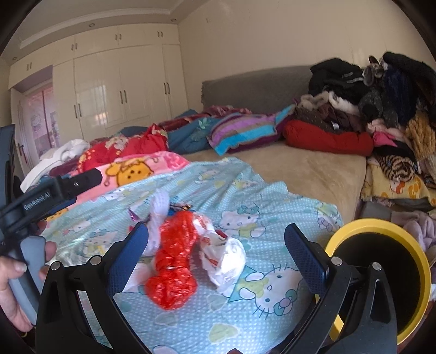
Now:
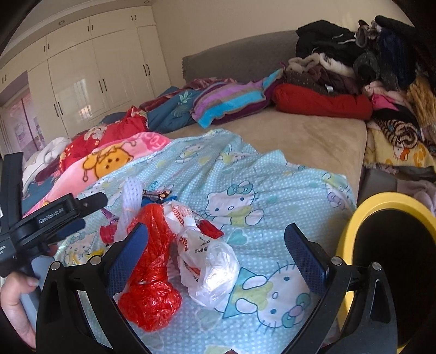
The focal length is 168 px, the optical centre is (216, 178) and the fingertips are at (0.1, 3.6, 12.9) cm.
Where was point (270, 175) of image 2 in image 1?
[273, 201]
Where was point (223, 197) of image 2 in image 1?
[234, 215]
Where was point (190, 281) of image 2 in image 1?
[209, 267]
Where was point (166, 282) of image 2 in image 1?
[188, 269]
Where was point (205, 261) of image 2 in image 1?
[223, 252]
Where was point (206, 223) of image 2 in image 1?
[220, 232]
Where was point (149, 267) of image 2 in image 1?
[177, 256]
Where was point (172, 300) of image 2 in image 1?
[192, 283]
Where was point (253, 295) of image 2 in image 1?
[253, 286]
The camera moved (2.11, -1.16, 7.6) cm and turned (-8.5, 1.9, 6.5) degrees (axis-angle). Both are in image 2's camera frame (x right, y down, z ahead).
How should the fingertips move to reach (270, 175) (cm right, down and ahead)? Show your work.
Match in image 1: (273, 201)
Lens distortion: small
Without the rotation = (273, 201) rotated by (8.5, -1.9, -6.5) degrees = (267, 170)
Parallax in y = 170 − 175 = -5 px, too small to triangulate
Depth ≈ 30.4 cm
Right of the camera ≈ 10.1 cm
Down from the camera ≈ -0.7 cm
From the fingertips = (right, down, depth) − fingertips = (10.1, -0.7, 30.4) − (0.1, 3.6, 12.9) = (10.0, -4.3, 17.5) cm
If I closed now, would that point be between the fingertips? no
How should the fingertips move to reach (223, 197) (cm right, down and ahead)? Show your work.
Match in image 1: (234, 215)
Lens distortion: small
Without the rotation = (234, 215) rotated by (8.5, -1.9, -6.5) degrees = (231, 188)
Parallax in y = 188 − 197 = -9 px, too small to triangulate
Depth ≈ 30.5 cm
Right of the camera = (x − centre x) × depth ÷ focal length = (223 − 216) × 30.5 ÷ 168 = 1.3 cm
Down from the camera = (y − centre y) × depth ÷ focal length = (197 − 178) × 30.5 ÷ 168 = 3.4 cm
From the fingertips = (right, down, depth) − fingertips = (1.3, 3.4, 30.5) − (0.1, 3.6, 12.9) = (1.2, -0.2, 17.6) cm
If I closed now, would that point be between the fingertips? no
